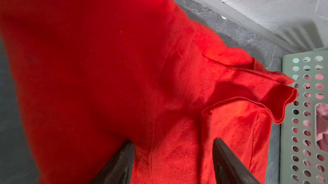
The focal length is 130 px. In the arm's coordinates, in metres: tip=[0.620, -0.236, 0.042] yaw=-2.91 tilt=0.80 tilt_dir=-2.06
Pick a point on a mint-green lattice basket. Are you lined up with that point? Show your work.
Mint-green lattice basket: at (313, 123)
Where the gripper would land if lowered vertically: (163, 144)
Offset right in the image ≈ 0.260 m
Offset up in the image ≈ -0.016 m, after correcting for the viewing angle (in raw pixels, the point is above the landing spot)
Image right, in the arm's axes = (cos(yaw), sin(yaw)) = (cos(-2.91), sin(-2.91)) = (-0.973, -0.230)
Image up, in the arm's axes = (-sin(yaw), cos(yaw)) = (0.230, -0.973)
Move = offset right × image right + offset up × image up = 0.260 × (-0.973, -0.230) + (-0.016) × (0.230, -0.973) = (-0.257, -0.044) m
Target = tip + move = (0.620, -0.236) + (-0.257, -0.044) = (0.363, -0.280) m
Length of the move = √((-0.257)² + (-0.044)²) = 0.261 m
Lined up (within 0.02 m)? 0.261 ≥ 0.02, so no
